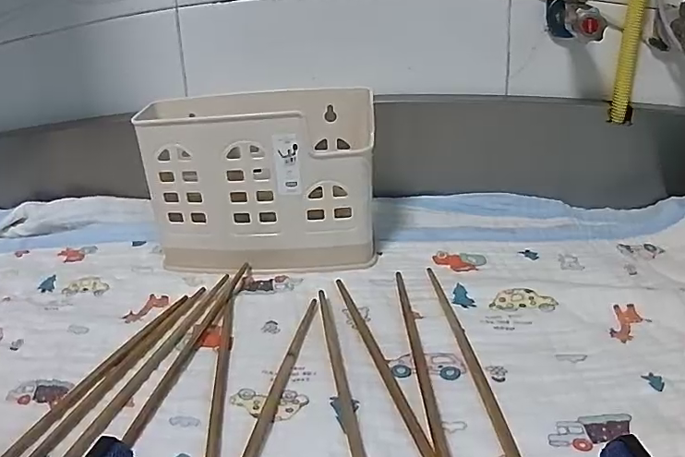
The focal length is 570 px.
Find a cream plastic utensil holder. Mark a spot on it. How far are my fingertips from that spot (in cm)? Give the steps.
Where the fingertips would meet: at (366, 438), depth ~ 12.9 cm
Cream plastic utensil holder: at (262, 181), depth ~ 44.3 cm
Forward = object depth - fingertip depth = 44.3 - 12.9 = 31.4 cm
Right of the fingertips ~ -8.0 cm
Down from the fingertips ~ -11.6 cm
Total distance = sqrt(forward**2 + right**2 + down**2) = sqrt(31.4**2 + (-8.0)**2 + (-11.6)**2) = 34.4 cm
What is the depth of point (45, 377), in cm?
37.7
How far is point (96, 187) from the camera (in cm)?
57.8
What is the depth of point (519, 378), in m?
0.366
